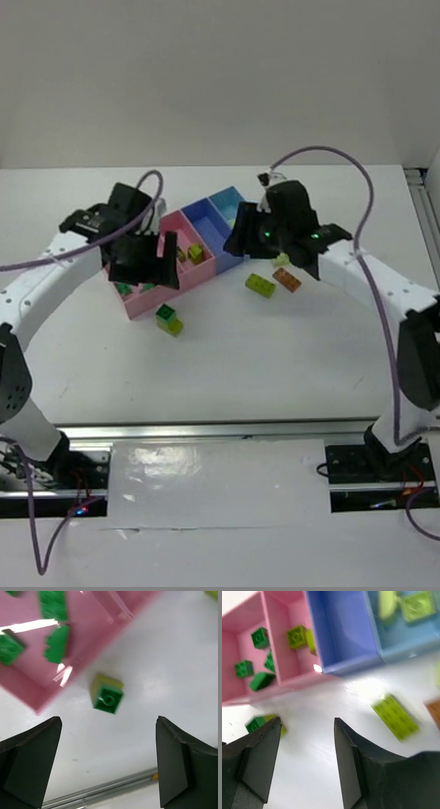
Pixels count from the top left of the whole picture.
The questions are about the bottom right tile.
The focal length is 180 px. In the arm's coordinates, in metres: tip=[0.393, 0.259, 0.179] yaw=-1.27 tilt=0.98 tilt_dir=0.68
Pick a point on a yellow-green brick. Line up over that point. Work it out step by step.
Yellow-green brick: at (395, 717)
Where the gripper would land: (358, 711)
Offset right in the picture: about 0.056 m
Offset up in the picture: about -0.004 m
Picture right, in the arm's axes = (cos(yaw), sin(yaw)) = (cos(-1.27), sin(-1.27)) = (0.296, -0.955)
Picture up, in the arm's axes = (-sin(yaw), cos(yaw)) = (0.955, 0.296)
Move = offset right * picture right + offset up * picture up = 0.056 * (0.296, -0.955) + (-0.004) * (0.955, 0.296) = (0.013, -0.055) m
Goal = tip + move = (0.393, 0.259) + (0.013, -0.055) = (0.406, 0.204) m
Length of the move = sqrt(0.013^2 + (-0.055)^2) = 0.057 m
Lined up before the move (within 0.02 m)? 0.057 >= 0.02, so no
